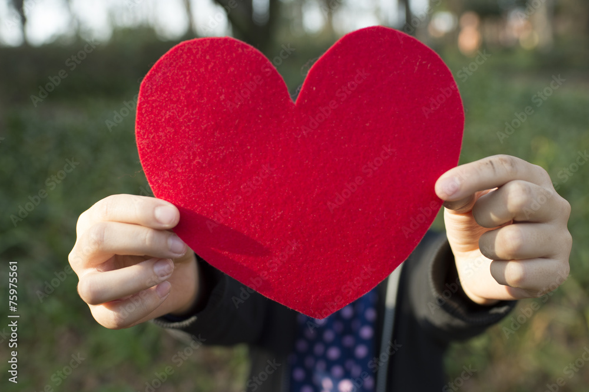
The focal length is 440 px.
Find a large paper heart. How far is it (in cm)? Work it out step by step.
Pixel: (301, 160)
Edges: (141, 158), (456, 163)
Span in pixels = sqrt((456 - 141)^2 + (163 - 158)^2) = 315 px
True span: about 18.5 cm
Distance = focal length * true span / span in pixels = 440 * 18.5 / 315 = 25.8 cm
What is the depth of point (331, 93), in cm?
25.9
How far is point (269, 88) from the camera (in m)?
0.26
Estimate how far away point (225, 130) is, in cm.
25.4
